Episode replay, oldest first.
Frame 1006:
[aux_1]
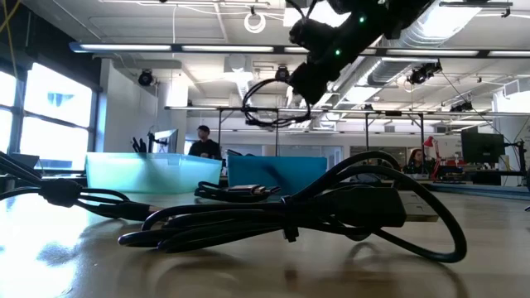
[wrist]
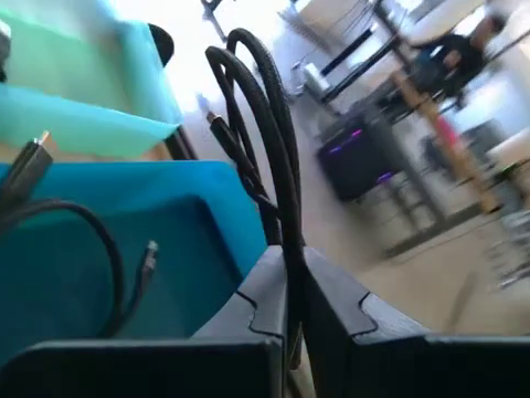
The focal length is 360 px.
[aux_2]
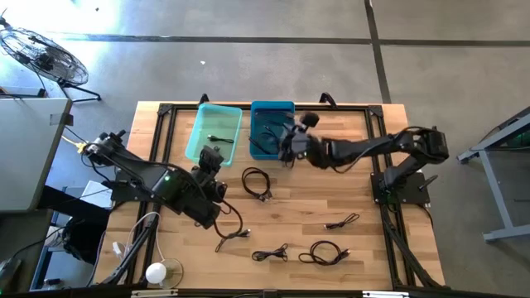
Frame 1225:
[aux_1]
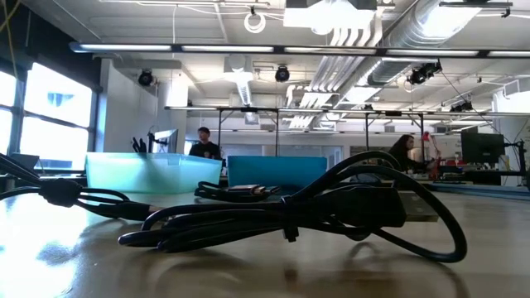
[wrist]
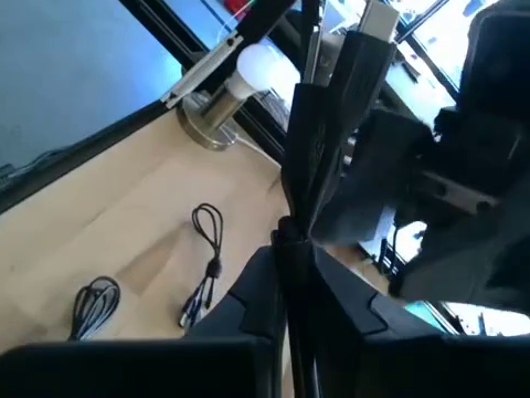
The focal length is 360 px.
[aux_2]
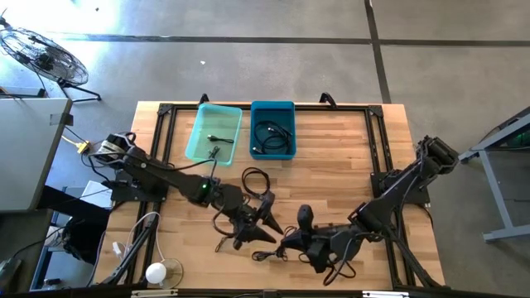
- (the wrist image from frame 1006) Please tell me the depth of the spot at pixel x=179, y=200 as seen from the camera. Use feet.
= 1.2
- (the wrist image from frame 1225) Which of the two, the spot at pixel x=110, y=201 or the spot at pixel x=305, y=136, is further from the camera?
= spot at pixel x=110, y=201
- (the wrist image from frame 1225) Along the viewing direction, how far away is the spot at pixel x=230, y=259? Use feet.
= 1.4
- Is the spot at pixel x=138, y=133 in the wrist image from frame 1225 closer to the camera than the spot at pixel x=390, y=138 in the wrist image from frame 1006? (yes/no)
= yes
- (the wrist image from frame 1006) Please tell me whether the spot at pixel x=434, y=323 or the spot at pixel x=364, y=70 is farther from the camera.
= spot at pixel x=364, y=70
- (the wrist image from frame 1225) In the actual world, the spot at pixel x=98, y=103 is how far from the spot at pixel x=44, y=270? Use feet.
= 0.7
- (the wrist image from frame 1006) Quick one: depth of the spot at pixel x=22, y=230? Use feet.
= 0.8
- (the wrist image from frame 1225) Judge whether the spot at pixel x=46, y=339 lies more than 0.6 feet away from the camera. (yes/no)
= yes
